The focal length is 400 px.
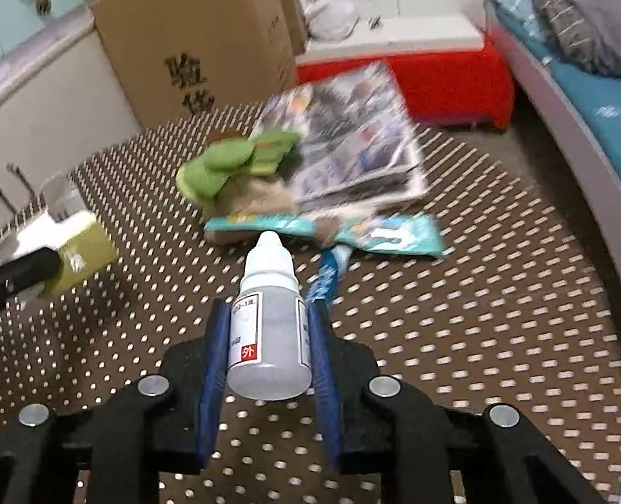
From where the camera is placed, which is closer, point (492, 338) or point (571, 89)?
point (492, 338)

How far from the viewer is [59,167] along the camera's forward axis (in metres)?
0.806

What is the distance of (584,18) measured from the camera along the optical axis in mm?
754

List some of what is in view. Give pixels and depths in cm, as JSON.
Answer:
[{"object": "magazine", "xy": [351, 138], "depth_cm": 27.3}, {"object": "small white dropper bottle", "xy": [268, 331], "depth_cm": 11.1}, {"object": "green plush toy", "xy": [231, 170], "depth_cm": 24.6}, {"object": "blue wrapper", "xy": [389, 234], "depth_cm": 24.2}]

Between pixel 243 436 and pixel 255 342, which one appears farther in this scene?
pixel 243 436

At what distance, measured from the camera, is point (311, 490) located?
0.166 m

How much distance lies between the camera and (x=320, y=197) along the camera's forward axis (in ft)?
0.925

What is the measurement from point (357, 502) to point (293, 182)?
0.214 metres

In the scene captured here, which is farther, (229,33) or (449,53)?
(449,53)

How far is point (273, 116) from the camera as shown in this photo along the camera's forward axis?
0.298 metres

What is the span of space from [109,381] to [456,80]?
1381mm

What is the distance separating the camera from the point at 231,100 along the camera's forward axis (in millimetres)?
1027

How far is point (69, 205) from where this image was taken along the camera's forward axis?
215 millimetres

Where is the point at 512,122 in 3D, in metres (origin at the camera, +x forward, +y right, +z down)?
(1.426, 0.848, -0.507)

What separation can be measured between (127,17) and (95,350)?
3.113 ft

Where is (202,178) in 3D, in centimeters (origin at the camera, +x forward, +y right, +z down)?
(24.4, -6.8, -4.6)

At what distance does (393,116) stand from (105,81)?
1005mm

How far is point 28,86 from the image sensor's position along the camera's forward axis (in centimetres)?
67.8
